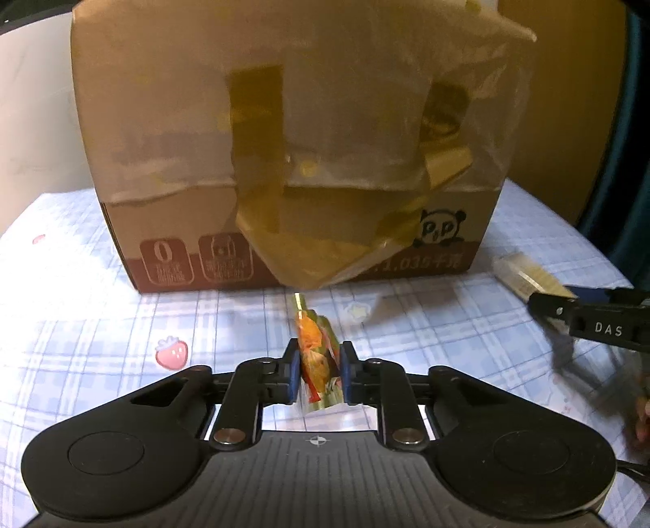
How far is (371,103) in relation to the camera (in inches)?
5.47

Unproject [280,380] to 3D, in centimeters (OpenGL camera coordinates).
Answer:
(-1.4, -3.4, -9.5)

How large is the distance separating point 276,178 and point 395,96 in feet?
0.262

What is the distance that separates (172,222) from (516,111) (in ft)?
0.769

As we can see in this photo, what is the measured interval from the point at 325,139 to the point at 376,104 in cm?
3.3

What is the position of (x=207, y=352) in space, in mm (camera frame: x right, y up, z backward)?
(-74, -49, -182)

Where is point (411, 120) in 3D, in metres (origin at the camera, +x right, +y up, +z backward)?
(0.050, 0.087, -0.148)

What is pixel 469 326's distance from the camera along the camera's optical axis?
0.210 meters

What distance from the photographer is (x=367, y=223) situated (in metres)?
0.186

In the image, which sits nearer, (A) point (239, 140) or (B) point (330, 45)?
(B) point (330, 45)

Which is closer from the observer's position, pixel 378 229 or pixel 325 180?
pixel 325 180

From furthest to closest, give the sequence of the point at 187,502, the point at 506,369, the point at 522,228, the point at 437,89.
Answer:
1. the point at 522,228
2. the point at 506,369
3. the point at 437,89
4. the point at 187,502

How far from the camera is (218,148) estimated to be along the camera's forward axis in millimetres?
142

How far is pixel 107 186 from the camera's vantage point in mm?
142

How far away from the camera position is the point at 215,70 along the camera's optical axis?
11.4cm

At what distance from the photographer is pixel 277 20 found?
0.102 m

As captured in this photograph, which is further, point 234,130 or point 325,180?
point 325,180

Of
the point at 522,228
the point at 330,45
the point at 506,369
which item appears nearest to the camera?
the point at 330,45

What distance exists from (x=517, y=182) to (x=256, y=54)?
0.664 m

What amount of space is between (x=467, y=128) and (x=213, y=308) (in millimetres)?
211

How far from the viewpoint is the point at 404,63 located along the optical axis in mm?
125

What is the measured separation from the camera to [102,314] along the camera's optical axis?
0.193m

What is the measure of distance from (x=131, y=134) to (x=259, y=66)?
75 mm
